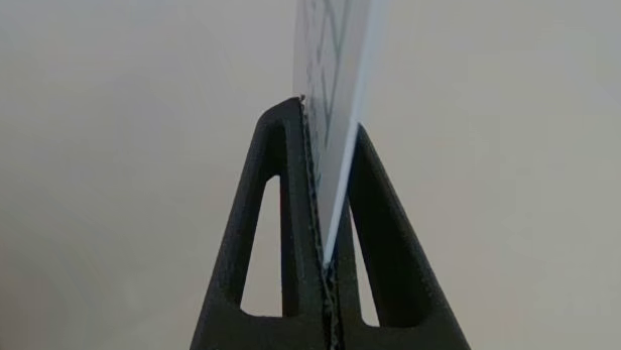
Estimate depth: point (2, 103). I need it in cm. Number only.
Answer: 55.2
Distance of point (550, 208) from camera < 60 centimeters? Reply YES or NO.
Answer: YES
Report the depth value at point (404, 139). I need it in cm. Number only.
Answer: 38.1
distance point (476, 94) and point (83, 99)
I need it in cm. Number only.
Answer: 30.5
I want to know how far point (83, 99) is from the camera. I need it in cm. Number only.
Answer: 49.6
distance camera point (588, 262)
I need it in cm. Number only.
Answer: 37.3
